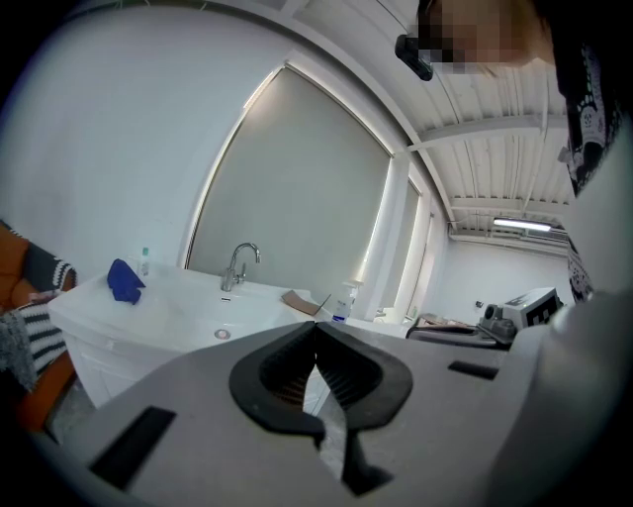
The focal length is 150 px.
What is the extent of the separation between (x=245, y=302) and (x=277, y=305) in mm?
166

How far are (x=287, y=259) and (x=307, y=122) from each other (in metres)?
1.15

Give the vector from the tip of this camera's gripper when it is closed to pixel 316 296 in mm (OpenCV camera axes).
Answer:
(5, 359, 1201)

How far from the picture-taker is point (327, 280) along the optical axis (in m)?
1.37

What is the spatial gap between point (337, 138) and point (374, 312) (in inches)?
74.72

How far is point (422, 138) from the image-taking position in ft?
4.65

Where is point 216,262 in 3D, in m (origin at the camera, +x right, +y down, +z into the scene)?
(-0.606, 0.074, 0.822)

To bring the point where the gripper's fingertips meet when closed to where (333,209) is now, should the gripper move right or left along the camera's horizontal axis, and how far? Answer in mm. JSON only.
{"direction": "right", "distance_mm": 161}

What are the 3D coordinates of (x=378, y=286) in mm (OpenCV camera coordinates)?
(714, 402, 1575)

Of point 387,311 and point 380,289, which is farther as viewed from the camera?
point 387,311

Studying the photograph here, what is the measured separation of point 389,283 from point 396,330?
2.618 feet

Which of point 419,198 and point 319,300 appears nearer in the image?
point 319,300

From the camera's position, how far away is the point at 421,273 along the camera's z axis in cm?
281.4

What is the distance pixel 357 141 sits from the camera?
4.413 ft

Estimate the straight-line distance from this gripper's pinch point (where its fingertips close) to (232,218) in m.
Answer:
0.94

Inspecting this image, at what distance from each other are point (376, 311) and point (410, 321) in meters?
1.50

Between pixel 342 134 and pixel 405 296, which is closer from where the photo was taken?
pixel 342 134

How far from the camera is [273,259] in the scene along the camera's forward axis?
103.8cm

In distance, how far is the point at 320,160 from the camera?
1.14 meters

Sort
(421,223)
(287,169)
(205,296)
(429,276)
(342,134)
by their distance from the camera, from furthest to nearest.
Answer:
(429,276), (421,223), (342,134), (287,169), (205,296)

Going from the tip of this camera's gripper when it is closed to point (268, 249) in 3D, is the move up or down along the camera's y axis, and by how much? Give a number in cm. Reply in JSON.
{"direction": "up", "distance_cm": 6.6}

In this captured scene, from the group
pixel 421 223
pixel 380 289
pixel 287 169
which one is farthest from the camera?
pixel 421 223

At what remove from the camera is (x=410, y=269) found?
2.23 m

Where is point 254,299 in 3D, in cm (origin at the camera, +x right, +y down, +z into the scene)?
(-30.2, 24.6, 70.4)

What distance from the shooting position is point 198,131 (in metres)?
0.52

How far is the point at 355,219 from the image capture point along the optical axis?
4.802 ft

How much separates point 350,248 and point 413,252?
1541 millimetres
